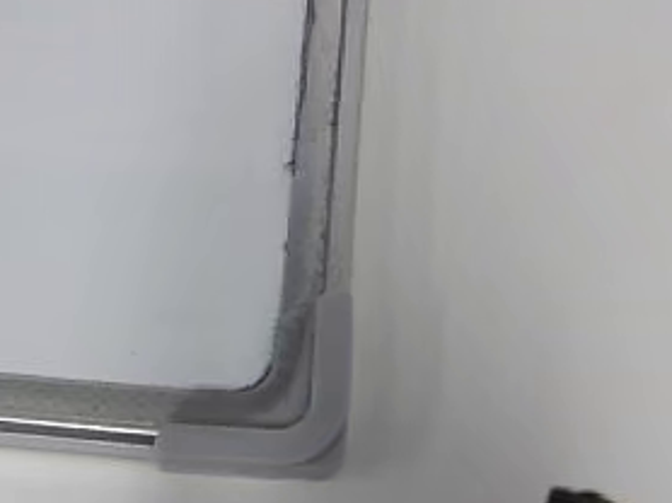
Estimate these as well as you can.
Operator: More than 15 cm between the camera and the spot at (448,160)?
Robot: Yes.
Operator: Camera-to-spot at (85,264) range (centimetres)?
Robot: Looks like 31.5 cm.
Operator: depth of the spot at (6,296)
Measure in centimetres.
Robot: Roughly 31.0 cm from the viewpoint.
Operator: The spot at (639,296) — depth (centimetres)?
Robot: Somewhere near 32.9 cm.
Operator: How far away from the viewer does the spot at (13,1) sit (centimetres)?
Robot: 34.4 cm, roughly.
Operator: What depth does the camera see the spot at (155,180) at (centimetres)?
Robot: The spot at (155,180) sits about 32.6 cm away.
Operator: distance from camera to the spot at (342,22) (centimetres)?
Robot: Roughly 34.5 cm.
